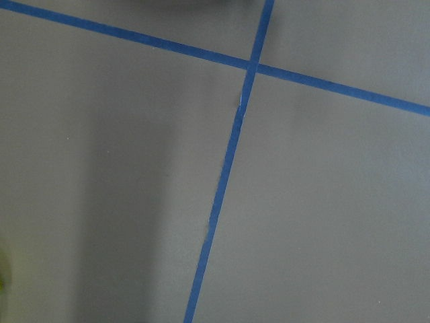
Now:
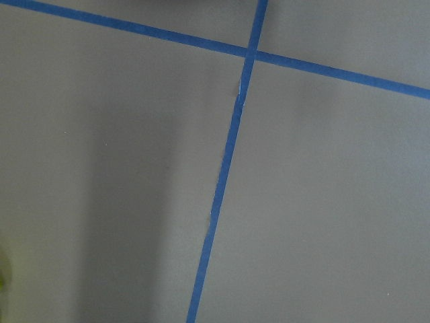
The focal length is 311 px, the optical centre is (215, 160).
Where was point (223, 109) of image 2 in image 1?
[224, 119]
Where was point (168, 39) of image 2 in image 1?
[172, 49]
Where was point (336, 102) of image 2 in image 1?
[334, 116]
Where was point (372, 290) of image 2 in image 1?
[364, 298]
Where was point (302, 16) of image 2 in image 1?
[303, 31]
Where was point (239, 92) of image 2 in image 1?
[240, 103]
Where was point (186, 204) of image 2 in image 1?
[185, 212]
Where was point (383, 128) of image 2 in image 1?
[379, 142]
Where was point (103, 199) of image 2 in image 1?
[104, 205]
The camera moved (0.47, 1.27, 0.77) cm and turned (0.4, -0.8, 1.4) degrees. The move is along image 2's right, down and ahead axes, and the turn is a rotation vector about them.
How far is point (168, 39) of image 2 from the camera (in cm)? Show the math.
In image 1: (172, 49)
Lens distortion: small
With the camera's turn undone = (172, 49) rotated by (-0.4, 0.8, -1.4) degrees = (174, 53)
Shift in y = 53 - 39 = 14 px
Pixels from centre = 53 - 160 = -107 px
Depth = (focal length × move down - pixels from centre × move ahead) / shift = (311 × 1.27 - (-107) × 0.77) / 14 = (394.97 - (-82.39)) / 14 = 477.36 / 14 = 34.1 cm
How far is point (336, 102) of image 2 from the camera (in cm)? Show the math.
In image 1: (334, 116)
Lens distortion: small
With the camera's turn undone = (334, 116) rotated by (-0.4, 0.8, -1.4) degrees = (338, 115)
Shift in y = 115 - 102 = 13 px
Pixels from centre = 115 - 160 = -45 px
Depth = (focal length × move down - pixels from centre × move ahead) / shift = (311 × 1.27 - (-45) × 0.77) / 13 = (394.97 - (-34.65)) / 13 = 429.62 / 13 = 33.0 cm
